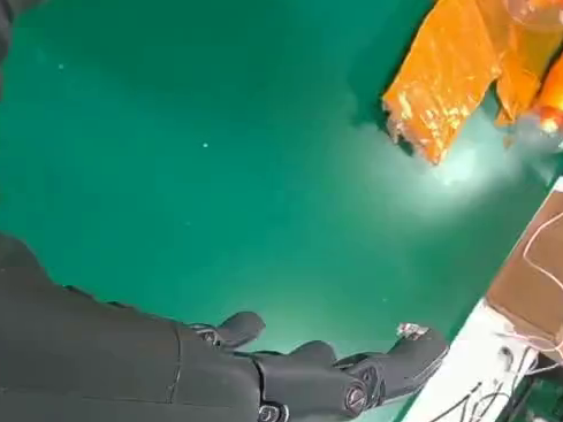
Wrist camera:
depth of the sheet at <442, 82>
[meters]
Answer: About 0.43 m.
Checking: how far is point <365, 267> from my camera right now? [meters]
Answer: Point <365, 267> sits about 0.49 m away.
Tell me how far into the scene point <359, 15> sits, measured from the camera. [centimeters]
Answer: It's about 36 cm away.
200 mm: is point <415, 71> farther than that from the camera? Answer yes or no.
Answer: Yes.
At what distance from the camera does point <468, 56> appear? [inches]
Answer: Close to 17 in.
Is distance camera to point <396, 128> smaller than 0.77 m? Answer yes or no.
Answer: Yes.
